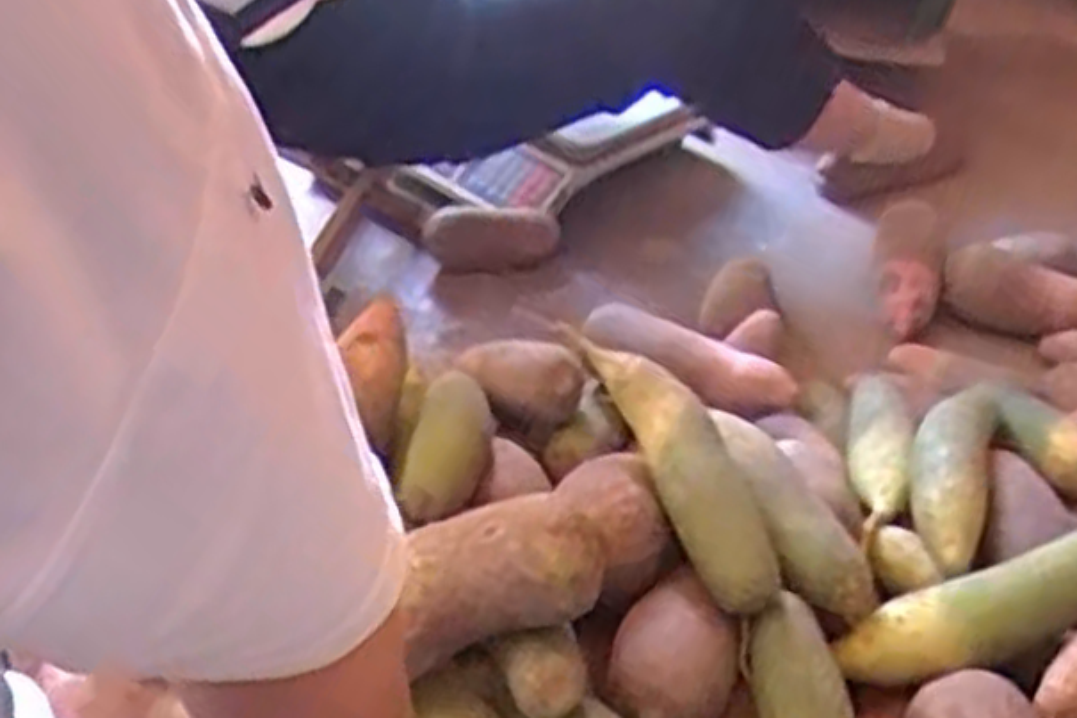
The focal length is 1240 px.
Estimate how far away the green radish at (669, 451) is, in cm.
84.0
